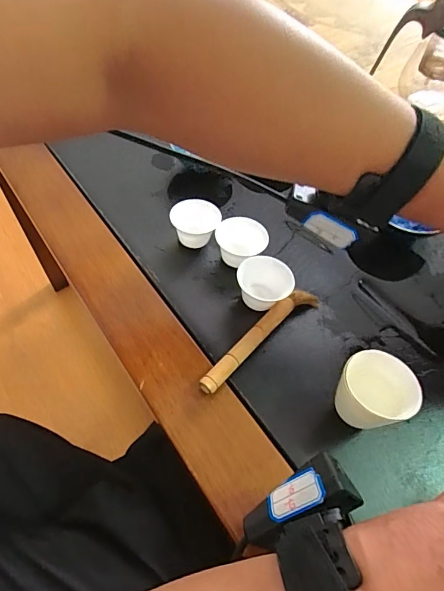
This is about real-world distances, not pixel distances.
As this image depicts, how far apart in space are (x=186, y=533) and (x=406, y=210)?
0.914 feet

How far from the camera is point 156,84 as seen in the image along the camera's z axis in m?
0.219

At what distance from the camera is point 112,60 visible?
0.203 metres

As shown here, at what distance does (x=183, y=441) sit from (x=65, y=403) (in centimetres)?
87.4

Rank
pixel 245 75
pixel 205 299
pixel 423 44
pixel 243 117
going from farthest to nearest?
pixel 423 44 > pixel 205 299 > pixel 243 117 > pixel 245 75

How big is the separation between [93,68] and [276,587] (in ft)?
0.906

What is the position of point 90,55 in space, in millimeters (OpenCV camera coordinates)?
(-68, -123, 197)

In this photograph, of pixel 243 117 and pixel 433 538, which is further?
pixel 243 117

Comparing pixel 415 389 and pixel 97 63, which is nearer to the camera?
pixel 97 63

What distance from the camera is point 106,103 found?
0.216 metres

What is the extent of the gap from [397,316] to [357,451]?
0.149 m

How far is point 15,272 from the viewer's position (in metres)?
1.297

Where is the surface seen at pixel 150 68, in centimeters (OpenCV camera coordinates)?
(-4.0, -12.3, 21.2)

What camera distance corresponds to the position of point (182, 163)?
497 mm

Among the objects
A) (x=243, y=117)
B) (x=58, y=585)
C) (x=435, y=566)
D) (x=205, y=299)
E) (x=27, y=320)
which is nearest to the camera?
(x=435, y=566)

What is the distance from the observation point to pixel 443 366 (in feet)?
1.288

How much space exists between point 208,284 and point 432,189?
21.3cm

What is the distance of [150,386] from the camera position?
344mm

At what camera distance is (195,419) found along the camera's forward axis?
0.330m

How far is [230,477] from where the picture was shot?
308mm

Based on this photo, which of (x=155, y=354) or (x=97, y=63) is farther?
(x=155, y=354)

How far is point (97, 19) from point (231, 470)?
303mm

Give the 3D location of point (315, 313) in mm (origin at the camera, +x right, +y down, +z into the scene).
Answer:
(89, 16, 408)
